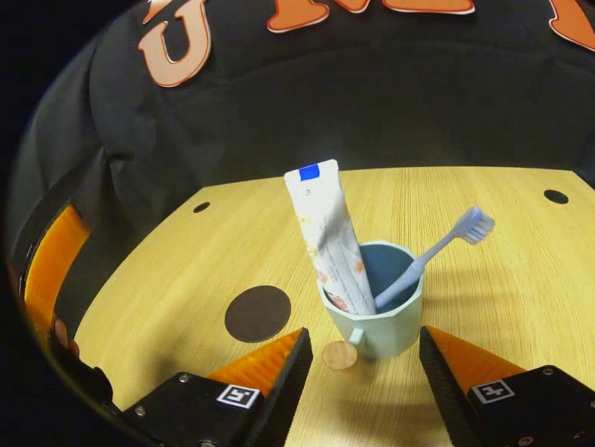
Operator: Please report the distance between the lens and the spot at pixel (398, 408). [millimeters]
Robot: Close to 122 millimeters.
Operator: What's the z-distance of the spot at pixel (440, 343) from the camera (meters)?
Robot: The spot at pixel (440, 343) sits about 0.096 meters away.
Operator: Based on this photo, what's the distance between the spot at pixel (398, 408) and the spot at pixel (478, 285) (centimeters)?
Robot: Approximately 15.7 centimeters.
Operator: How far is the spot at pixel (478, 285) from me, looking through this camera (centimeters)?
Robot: Maybe 18.4 centimeters.
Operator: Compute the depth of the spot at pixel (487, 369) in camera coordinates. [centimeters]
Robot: The camera is 6.1 centimeters from the spot at pixel (487, 369).
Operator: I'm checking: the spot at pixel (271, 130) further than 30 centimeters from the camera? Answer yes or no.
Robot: Yes.
